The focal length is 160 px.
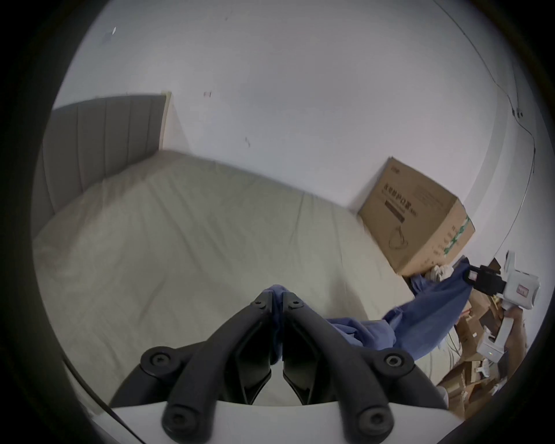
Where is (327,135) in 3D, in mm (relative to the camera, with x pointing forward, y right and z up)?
(879, 301, 529)

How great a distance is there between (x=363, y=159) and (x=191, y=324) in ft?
3.938

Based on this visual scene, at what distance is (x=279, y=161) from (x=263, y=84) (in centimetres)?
48.7

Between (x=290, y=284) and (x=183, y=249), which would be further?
(x=290, y=284)

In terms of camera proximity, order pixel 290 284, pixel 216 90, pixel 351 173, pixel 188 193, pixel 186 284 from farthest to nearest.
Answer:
pixel 351 173 → pixel 216 90 → pixel 188 193 → pixel 290 284 → pixel 186 284

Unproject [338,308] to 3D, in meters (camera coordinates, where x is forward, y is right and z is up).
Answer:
(0.408, 0.174, -0.248)

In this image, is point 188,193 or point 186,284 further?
point 188,193

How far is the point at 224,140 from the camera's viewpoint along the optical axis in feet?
2.917

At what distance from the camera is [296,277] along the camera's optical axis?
0.455m

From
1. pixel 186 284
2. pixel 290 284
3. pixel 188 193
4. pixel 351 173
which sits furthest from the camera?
pixel 351 173

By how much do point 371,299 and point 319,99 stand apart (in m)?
1.024

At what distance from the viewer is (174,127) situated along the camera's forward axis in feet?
2.645

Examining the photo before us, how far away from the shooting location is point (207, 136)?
866 millimetres

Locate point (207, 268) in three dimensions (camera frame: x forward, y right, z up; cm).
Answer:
(36.8, -17.3, -11.2)

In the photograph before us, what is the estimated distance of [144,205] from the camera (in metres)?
0.427

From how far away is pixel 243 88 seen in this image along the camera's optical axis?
0.714 metres

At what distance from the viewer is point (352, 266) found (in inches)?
23.28

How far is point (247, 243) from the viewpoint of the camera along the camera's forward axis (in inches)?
19.23

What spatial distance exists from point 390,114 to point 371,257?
0.930 metres

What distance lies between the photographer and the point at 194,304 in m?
0.288

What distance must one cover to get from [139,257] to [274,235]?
1.395 feet

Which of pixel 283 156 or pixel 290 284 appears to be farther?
pixel 283 156

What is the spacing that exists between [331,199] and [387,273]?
65.2 centimetres
